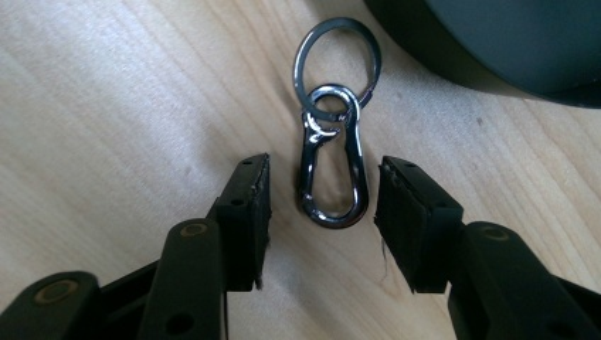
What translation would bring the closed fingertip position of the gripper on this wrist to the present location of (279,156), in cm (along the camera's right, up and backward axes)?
(-1.6, 1.1, 0.6)

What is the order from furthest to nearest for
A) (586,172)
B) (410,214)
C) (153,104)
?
(586,172), (153,104), (410,214)

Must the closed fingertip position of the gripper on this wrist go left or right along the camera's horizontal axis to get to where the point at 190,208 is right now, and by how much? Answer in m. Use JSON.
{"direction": "left", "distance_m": 0.048}

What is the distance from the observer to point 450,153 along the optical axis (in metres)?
0.114

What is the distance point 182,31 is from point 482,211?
12.8 cm

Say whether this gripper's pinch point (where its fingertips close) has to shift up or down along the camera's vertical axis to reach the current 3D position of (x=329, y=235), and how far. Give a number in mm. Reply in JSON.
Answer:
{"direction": "down", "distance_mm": 19}

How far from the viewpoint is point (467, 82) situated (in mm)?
97

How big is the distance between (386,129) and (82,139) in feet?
0.330

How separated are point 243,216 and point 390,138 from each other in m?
0.064

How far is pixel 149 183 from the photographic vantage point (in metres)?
0.105

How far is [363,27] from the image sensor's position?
9.5cm

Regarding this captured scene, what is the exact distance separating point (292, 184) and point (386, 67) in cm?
5.1

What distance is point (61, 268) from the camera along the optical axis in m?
0.111

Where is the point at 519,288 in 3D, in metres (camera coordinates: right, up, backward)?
(0.036, -0.020, -0.050)

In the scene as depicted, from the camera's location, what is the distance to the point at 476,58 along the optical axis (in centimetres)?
7.3

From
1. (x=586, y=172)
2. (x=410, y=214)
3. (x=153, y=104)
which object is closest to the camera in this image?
(x=410, y=214)

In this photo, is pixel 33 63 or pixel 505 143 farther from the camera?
pixel 505 143

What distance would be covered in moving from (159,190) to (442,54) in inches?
3.88

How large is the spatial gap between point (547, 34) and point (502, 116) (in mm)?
29

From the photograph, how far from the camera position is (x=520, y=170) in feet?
0.394

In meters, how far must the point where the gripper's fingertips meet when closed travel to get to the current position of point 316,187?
0.003

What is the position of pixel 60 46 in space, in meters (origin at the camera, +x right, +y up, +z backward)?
(-0.070, 0.036, -0.089)

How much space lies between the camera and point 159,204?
0.354ft

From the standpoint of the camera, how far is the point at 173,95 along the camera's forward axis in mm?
97

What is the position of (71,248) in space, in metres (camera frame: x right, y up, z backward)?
(-0.082, -0.028, -0.109)

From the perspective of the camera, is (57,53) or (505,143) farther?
(505,143)
